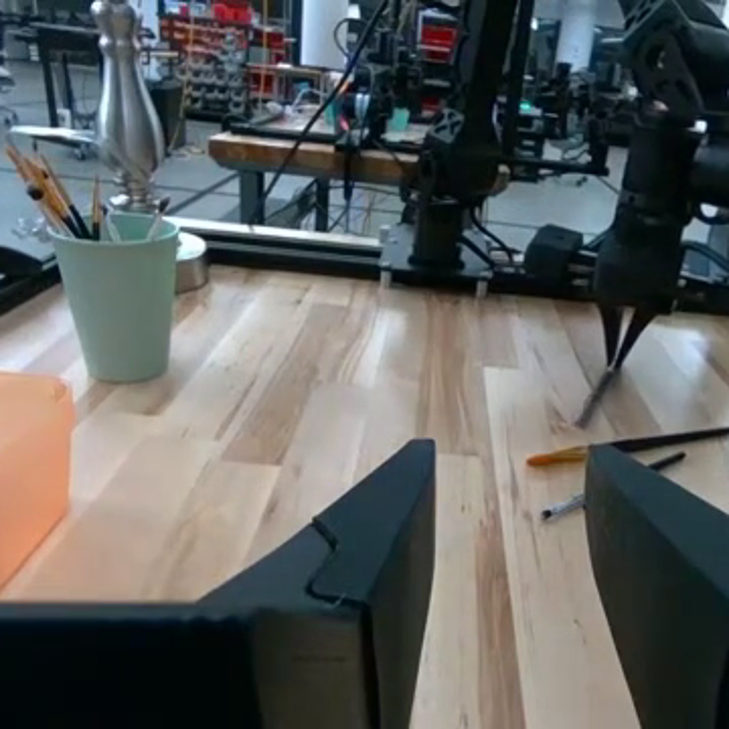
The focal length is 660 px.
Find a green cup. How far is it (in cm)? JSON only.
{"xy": [118, 272], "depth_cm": 43.4}
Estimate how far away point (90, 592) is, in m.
0.301
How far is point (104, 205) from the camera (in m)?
0.461
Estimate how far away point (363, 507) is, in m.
0.082
